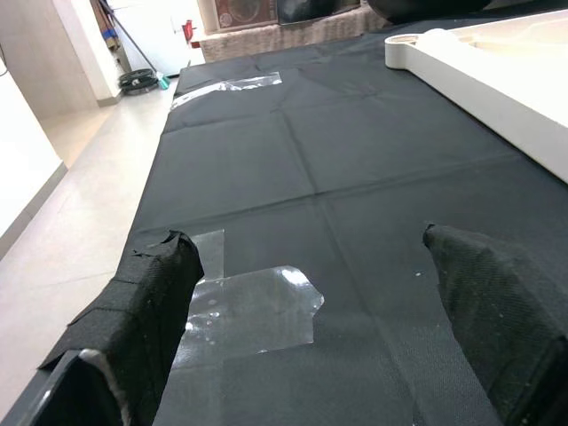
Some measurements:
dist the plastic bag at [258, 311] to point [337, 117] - 26.8 centimetres
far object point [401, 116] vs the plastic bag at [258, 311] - Point [401, 116]
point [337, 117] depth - 40.3 centimetres
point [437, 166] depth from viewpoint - 29.6 centimetres
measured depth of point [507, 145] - 30.7 centimetres
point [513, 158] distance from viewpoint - 29.0 centimetres
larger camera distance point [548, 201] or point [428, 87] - Point [428, 87]
